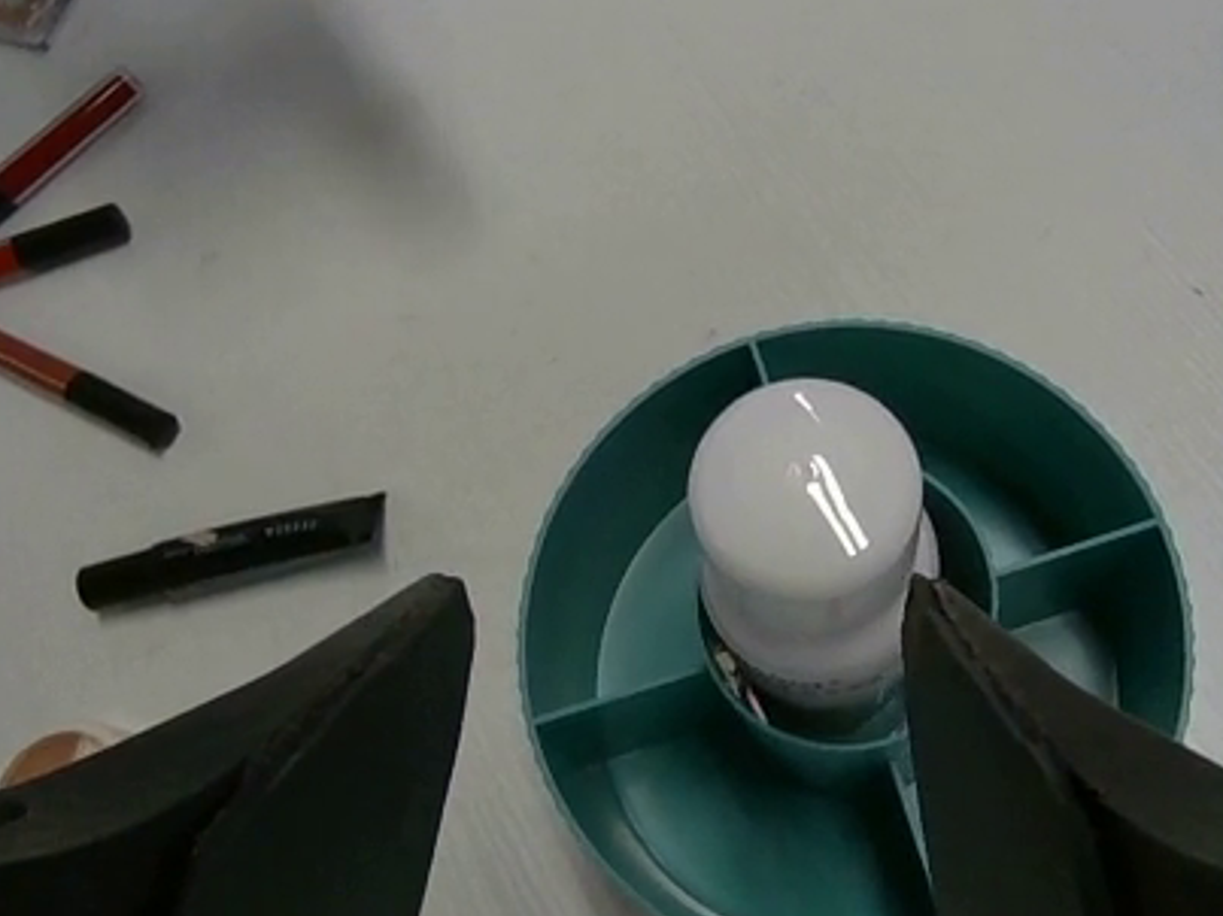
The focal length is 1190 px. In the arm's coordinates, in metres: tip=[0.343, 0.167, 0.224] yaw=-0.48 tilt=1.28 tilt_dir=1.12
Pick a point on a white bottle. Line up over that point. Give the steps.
White bottle: pixel (805, 486)
Where the gripper would land: (756, 759)
Error right in the picture ~ 0.015 m
Error up in the picture ~ 0.024 m
Picture right, in the arm's axes = (cos(yaw), sin(yaw)) = (cos(-0.48), sin(-0.48)) = (0.887, -0.462)
Picture up, in the arm's axes = (-sin(yaw), cos(yaw)) = (0.462, 0.887)
Move = error right * picture right + error up * picture up = 0.015 * (0.887, -0.462) + 0.024 * (0.462, 0.887) = (0.024, 0.014) m
New position = tip + move = (0.343, 0.167) + (0.024, 0.014) = (0.367, 0.181) m
Length of the move = sqrt(0.024**2 + 0.014**2) = 0.028 m
Already lined up (within 0.02 m)? 0.028 >= 0.02, so no
